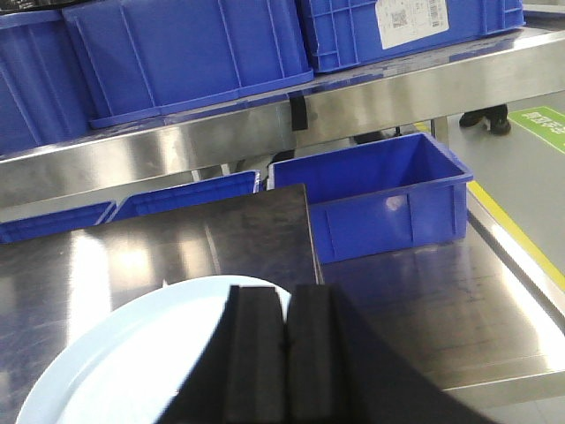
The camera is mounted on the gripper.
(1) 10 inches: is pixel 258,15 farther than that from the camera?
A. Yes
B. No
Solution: A
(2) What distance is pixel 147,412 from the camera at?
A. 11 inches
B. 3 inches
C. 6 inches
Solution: A
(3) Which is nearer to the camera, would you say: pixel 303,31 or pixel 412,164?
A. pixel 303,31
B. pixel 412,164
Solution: A
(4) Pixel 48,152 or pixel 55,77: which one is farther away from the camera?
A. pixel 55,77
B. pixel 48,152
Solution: A
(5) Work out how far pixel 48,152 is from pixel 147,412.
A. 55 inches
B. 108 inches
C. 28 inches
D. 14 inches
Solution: D
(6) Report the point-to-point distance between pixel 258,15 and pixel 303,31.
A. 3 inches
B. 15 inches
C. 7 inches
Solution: A
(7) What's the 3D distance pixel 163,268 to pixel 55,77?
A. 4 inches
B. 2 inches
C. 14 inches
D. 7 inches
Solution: C
